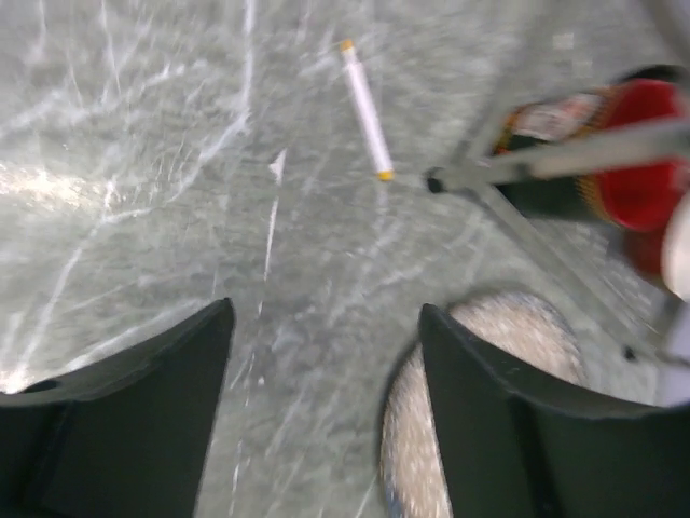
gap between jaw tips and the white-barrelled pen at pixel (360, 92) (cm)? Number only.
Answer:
24.3
